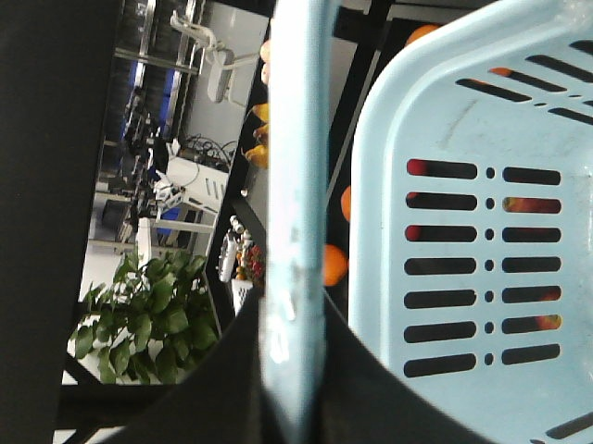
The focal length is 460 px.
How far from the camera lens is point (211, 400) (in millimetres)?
68

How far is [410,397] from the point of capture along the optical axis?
7.0 centimetres

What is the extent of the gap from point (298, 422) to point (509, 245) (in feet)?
0.720

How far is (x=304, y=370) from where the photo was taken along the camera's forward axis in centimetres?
8.1

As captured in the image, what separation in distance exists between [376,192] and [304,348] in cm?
15.8

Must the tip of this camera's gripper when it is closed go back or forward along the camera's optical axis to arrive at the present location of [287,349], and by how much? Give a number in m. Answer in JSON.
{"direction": "back", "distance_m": 0.041}

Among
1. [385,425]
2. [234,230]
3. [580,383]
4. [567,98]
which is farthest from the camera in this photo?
[234,230]

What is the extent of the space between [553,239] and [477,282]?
0.060m

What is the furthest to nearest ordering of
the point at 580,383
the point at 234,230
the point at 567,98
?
1. the point at 234,230
2. the point at 580,383
3. the point at 567,98

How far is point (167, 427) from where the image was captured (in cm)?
6.0

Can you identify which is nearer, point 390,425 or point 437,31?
point 390,425

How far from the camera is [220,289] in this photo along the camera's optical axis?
6.102 feet

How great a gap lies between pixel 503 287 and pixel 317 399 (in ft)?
0.702

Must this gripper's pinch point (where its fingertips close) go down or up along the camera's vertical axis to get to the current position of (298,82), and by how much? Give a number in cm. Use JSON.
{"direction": "up", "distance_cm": 5.2}

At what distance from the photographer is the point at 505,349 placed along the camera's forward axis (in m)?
0.248

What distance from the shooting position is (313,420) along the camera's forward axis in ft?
0.259

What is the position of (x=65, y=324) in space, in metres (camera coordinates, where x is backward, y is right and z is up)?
(-0.562, -0.268, -0.148)

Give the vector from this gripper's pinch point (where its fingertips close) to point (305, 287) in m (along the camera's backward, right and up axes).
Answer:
(0.044, 0.003, 0.016)

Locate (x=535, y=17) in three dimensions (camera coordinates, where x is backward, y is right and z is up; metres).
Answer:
(-0.163, 0.087, 0.066)

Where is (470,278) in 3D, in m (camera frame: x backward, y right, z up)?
(-0.248, 0.098, -0.041)

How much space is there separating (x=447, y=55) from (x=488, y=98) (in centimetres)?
4.2

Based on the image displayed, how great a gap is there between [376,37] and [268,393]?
3.109 ft

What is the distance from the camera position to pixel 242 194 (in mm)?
1833

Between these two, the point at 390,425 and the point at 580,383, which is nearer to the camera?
the point at 390,425

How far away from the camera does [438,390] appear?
0.755 feet

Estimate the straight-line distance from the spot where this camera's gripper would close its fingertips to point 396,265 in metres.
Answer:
0.122

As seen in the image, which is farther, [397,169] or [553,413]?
[553,413]
